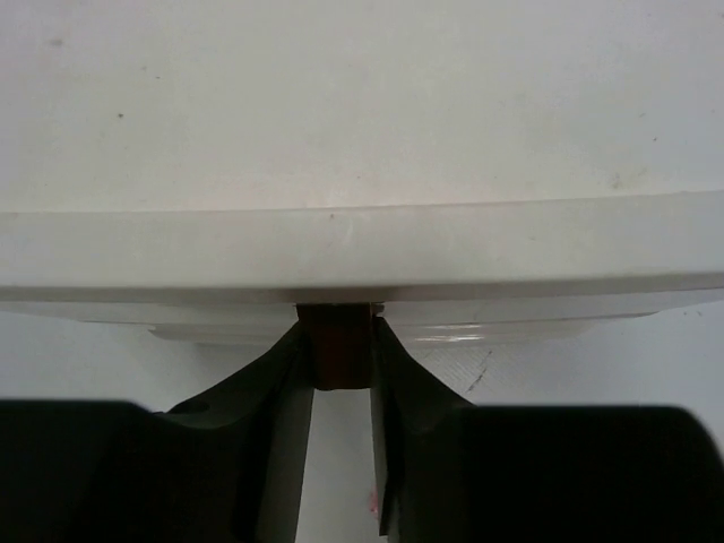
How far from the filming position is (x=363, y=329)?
0.439ft

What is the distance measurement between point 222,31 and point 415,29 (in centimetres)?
4.9

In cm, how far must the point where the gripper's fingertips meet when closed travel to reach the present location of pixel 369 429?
19.0

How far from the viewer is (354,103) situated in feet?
0.357

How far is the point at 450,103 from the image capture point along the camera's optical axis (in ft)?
0.351

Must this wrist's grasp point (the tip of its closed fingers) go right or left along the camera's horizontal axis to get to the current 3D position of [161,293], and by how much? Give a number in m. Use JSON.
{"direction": "left", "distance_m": 0.038}

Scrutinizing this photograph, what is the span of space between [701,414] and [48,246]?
383 millimetres

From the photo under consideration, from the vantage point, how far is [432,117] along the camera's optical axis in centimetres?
10.7

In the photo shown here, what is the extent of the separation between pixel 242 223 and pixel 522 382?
27.6cm

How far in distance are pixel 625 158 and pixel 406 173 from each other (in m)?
0.050

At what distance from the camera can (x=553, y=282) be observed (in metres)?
0.090

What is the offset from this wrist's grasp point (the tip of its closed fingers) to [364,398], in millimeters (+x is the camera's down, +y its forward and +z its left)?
(70, 170, -8)

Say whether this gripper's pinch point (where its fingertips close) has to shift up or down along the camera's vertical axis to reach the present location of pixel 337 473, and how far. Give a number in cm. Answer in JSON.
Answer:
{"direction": "down", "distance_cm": 12.1}

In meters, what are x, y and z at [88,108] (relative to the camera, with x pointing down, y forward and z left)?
(-0.044, 0.112, 0.070)

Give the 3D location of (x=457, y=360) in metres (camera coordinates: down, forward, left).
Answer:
(0.059, 0.321, -0.069)

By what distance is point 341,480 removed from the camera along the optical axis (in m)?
0.310

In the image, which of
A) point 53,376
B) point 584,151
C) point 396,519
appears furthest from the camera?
point 53,376

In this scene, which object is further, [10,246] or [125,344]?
[125,344]

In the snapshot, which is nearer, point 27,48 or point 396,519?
point 396,519

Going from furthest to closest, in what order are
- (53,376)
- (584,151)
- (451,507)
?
1. (53,376)
2. (584,151)
3. (451,507)

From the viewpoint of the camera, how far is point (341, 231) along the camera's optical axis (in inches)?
3.57

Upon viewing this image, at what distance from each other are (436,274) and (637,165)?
5.5 centimetres

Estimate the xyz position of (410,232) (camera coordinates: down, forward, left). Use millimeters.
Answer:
(-9, 91, -10)

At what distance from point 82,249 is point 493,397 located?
0.285 meters

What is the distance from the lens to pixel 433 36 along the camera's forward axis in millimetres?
110

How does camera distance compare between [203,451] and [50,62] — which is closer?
[203,451]

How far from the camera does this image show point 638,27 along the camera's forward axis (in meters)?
0.103
